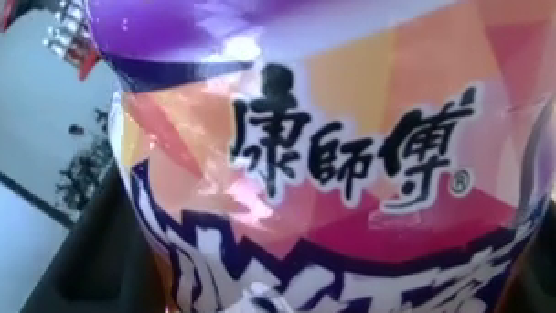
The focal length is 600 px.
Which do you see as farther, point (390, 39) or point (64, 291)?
point (64, 291)

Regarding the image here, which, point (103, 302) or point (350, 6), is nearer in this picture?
point (350, 6)

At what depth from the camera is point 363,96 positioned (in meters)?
0.061

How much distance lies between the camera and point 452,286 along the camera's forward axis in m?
0.076

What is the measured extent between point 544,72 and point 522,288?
0.034 m

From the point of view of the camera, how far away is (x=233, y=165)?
0.066 m

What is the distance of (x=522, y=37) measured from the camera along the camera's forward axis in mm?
62

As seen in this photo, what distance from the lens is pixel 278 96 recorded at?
61mm

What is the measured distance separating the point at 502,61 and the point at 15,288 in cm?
76.7

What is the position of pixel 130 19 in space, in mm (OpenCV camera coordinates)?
(-16, -15, 64)

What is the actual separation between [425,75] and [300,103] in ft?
0.042

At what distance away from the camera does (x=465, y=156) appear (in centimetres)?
6.7

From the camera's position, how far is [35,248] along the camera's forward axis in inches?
27.18

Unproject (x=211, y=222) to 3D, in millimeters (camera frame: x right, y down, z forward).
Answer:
(-8, 8, 71)

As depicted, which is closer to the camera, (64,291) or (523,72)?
(523,72)

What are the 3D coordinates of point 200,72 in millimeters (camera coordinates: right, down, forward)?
(-8, -9, 63)

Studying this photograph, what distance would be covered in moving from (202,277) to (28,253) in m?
0.687

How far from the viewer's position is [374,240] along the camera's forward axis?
6.9cm

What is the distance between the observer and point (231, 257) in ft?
0.238

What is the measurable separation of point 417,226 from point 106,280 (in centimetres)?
4.7
